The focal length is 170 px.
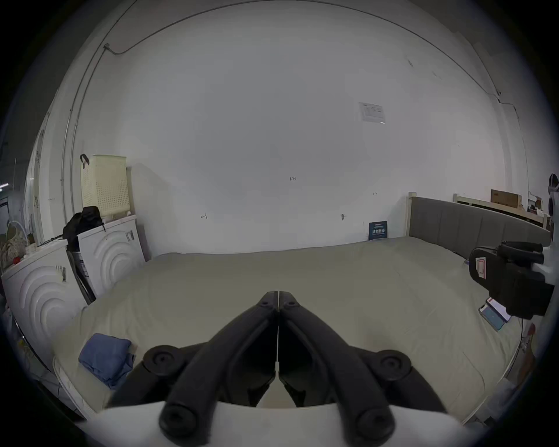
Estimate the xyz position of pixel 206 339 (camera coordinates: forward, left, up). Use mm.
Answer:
(381, 219, -342)

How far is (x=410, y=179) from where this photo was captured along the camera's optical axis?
104.8cm

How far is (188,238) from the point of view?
1.12m

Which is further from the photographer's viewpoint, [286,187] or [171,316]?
[286,187]

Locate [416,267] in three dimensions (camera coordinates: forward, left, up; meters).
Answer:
(0.607, -0.663, -0.208)

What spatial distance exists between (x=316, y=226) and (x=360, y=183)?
0.45m

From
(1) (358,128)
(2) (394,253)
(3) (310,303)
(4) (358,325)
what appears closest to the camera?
(4) (358,325)

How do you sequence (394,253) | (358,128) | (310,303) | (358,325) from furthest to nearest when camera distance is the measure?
(358,128)
(394,253)
(310,303)
(358,325)

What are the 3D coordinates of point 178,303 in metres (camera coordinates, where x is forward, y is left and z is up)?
(0.540, 0.415, -0.321)

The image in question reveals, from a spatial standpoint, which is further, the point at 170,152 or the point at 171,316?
the point at 170,152

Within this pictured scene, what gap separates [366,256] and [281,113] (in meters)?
1.05

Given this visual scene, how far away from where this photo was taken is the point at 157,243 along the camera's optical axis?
3.689 ft

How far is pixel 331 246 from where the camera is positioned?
1064 millimetres

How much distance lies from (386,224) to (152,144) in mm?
1961

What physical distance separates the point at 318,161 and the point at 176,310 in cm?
112.8

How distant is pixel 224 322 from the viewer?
0.46m

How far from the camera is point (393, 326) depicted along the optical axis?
13.82 inches

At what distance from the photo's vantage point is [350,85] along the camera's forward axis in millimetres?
887

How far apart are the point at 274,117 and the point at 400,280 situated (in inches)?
45.99

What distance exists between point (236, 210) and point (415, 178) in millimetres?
1467

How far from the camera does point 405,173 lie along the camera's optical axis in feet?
3.41

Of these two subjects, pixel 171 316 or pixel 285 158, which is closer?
pixel 171 316

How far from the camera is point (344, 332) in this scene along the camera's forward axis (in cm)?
38.2
